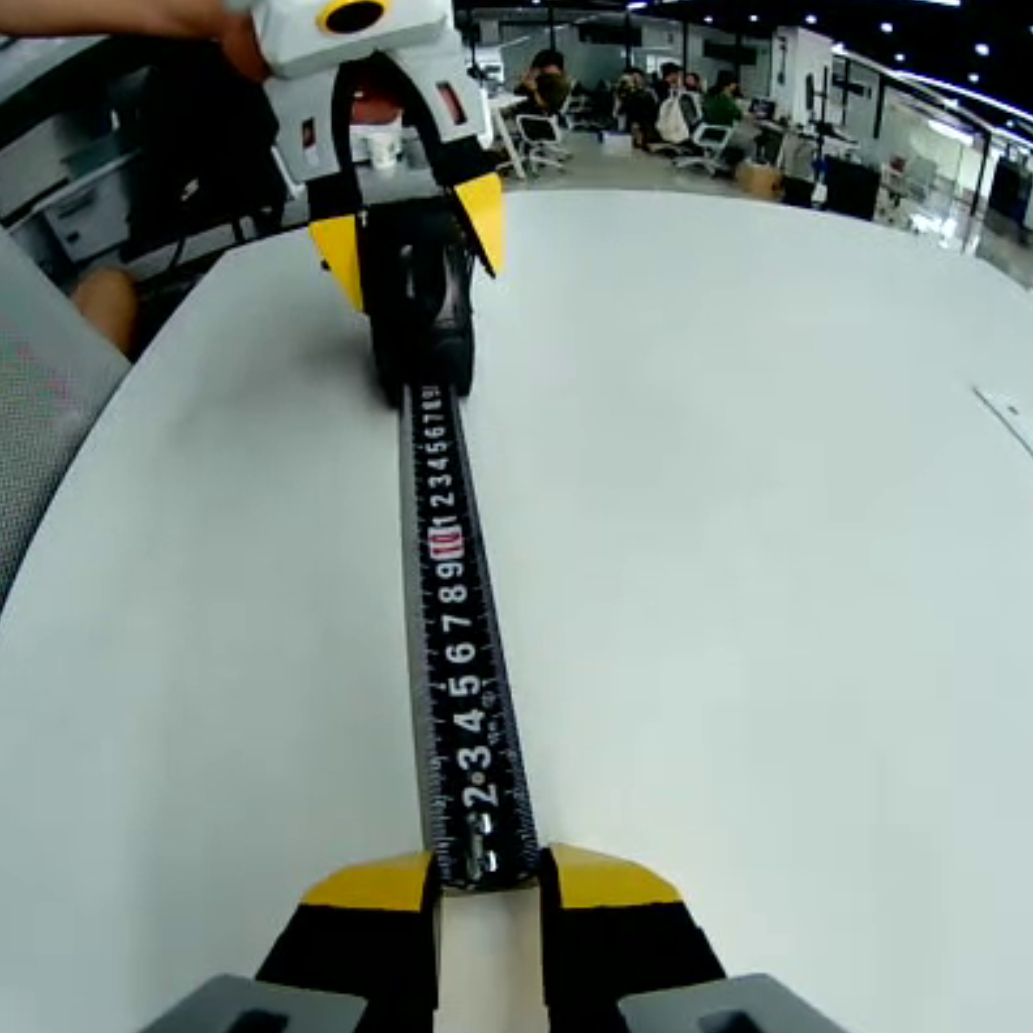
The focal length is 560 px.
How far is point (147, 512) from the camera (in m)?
0.221
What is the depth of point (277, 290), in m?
0.367
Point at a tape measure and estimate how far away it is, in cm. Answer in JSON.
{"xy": [473, 789], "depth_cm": 11.9}
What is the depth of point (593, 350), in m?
0.260
